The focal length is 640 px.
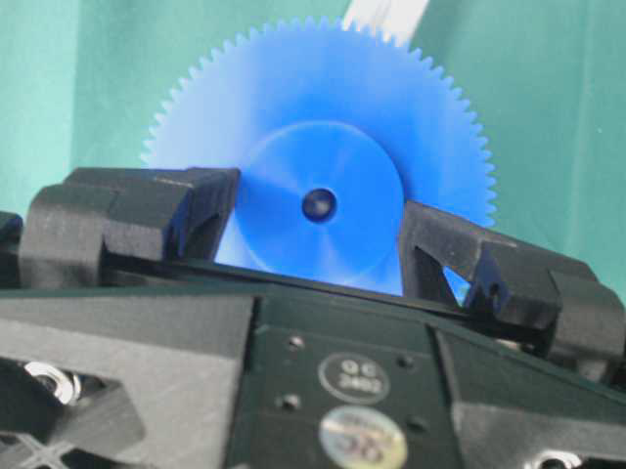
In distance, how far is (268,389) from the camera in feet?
0.264

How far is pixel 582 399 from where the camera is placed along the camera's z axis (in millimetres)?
93

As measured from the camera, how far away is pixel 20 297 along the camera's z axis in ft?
0.307

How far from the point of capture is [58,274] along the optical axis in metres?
0.114

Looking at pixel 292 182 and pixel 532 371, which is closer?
pixel 532 371

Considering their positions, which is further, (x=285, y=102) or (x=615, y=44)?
(x=615, y=44)

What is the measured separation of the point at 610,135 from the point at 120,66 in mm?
222

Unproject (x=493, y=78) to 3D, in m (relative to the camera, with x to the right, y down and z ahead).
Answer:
(0.083, -0.074, 0.285)

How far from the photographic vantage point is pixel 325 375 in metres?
0.084

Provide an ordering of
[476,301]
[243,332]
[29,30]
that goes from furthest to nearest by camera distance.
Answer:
[29,30] > [476,301] > [243,332]

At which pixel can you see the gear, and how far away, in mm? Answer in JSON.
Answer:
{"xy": [322, 126], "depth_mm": 172}

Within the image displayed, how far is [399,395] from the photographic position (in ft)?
0.273

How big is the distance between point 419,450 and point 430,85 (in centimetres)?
12.3

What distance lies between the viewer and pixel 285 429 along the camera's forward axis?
7.5 centimetres

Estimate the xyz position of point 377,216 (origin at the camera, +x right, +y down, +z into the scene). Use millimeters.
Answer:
(19, -8, 177)

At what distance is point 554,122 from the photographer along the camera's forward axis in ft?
0.951
